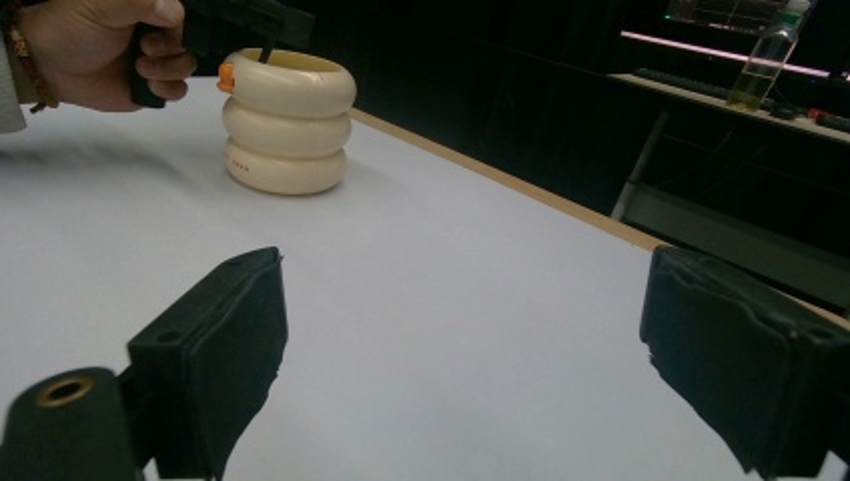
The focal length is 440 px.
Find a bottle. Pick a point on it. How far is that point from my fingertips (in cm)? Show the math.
Where the fingertips would meet: pixel (458, 265), depth ≈ 11.2 cm
Bottle: pixel (776, 41), depth ≈ 102.2 cm
Ahead = object depth − fingertip depth = 102.2 − 11.2 = 91.0 cm
Right of the fingertips ≈ 82.3 cm
Down from the fingertips ≈ -47.7 cm
Straight-line distance = √(ahead² + right² + down²) = √(91.0² + 82.3² + (-47.7)²) = 131.6 cm
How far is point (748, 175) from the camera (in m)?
1.50
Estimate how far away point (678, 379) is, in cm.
8.5
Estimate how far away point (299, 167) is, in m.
0.35
